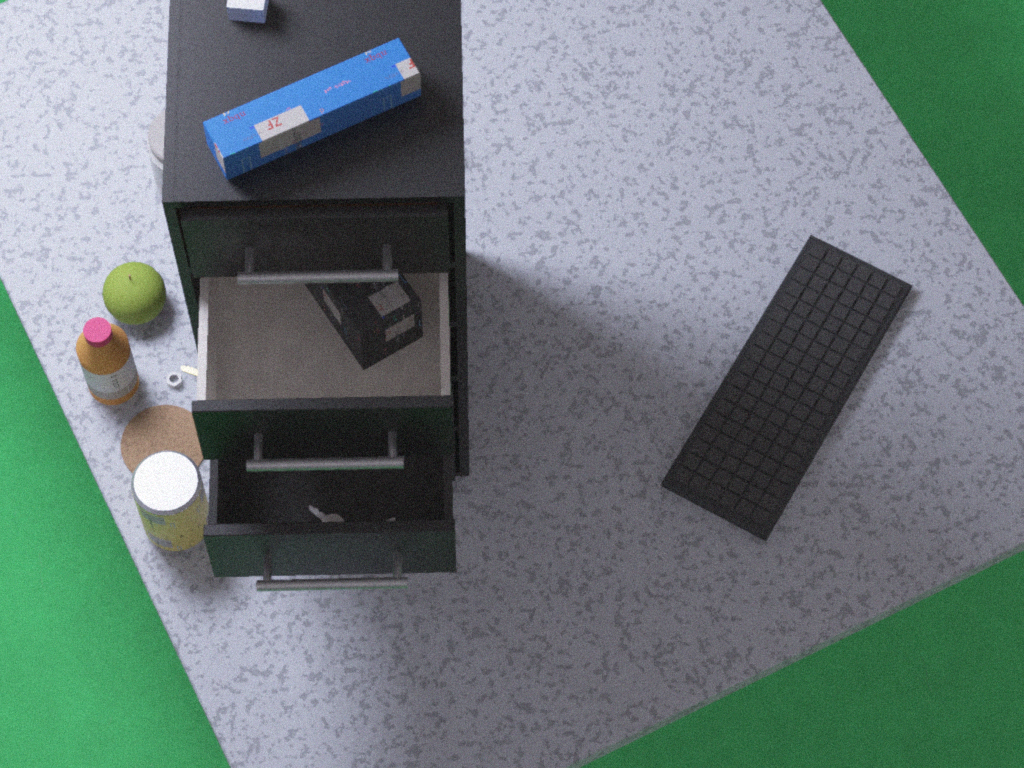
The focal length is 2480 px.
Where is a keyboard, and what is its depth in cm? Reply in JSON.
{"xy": [786, 387], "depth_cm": 276.1}
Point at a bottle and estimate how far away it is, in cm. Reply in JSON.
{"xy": [107, 362], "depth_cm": 267.4}
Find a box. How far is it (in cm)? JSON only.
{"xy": [312, 108], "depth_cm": 216.3}
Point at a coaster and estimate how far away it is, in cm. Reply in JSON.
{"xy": [160, 435], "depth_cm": 274.0}
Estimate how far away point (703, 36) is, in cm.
297.6
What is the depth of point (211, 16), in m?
2.248
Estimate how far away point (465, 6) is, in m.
2.991
